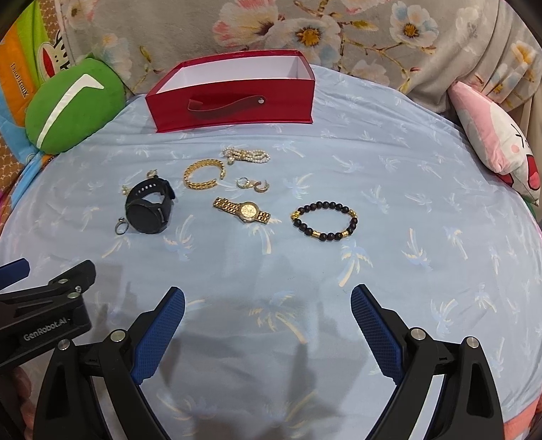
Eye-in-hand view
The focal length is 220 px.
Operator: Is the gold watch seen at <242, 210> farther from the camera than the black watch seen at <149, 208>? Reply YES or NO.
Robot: YES
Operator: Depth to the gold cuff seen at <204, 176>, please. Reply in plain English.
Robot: The depth is 29.2 centimeters.
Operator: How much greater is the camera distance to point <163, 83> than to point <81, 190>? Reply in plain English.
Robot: Point <163, 83> sits 10.6 centimeters further back.
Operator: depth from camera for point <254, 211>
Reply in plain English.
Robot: Its depth is about 23.9 centimeters.
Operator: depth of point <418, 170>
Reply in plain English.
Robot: That's 32.2 centimeters.
